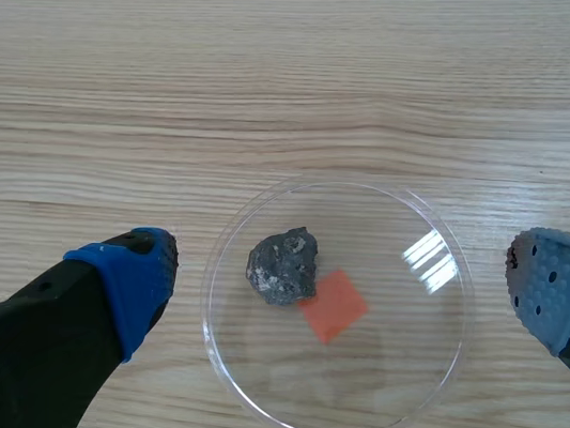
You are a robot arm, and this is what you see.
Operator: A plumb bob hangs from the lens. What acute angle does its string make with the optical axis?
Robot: approx. 22°
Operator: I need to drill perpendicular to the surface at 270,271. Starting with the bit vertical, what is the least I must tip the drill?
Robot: approx. 10°
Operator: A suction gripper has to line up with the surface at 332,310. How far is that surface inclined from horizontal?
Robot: approx. 0°
